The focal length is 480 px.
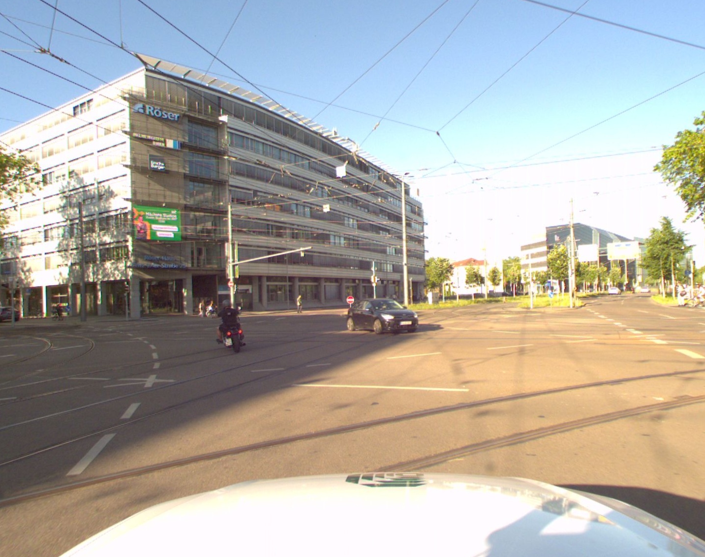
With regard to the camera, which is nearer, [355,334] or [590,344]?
[590,344]

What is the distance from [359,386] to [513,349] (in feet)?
19.5

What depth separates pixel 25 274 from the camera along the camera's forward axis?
61172 millimetres

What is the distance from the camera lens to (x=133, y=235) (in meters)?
47.7

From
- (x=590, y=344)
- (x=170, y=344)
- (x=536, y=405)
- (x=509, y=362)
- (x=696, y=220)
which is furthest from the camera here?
(x=696, y=220)

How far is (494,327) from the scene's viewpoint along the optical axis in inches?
788

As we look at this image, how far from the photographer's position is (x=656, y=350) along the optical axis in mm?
10727

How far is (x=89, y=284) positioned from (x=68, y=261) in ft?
11.1

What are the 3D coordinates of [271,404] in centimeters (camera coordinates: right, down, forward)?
(-114, 178, 685)

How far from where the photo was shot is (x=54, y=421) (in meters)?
6.56

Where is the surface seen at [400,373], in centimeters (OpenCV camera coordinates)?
(94, 182, 916)

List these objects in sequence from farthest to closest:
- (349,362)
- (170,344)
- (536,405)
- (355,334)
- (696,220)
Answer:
(696,220)
(355,334)
(170,344)
(349,362)
(536,405)

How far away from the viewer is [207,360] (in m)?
12.5

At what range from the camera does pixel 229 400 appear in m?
7.24

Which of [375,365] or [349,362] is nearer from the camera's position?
[375,365]

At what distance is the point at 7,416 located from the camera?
6.99 metres

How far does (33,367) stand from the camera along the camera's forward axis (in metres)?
12.6

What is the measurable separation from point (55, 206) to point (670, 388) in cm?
6463

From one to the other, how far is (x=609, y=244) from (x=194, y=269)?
54825mm

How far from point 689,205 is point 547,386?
126ft

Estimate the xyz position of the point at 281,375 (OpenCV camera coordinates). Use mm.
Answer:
(-1373, 1901, 9434)

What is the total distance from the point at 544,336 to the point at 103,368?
1281 cm

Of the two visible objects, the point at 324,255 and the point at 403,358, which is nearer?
the point at 403,358
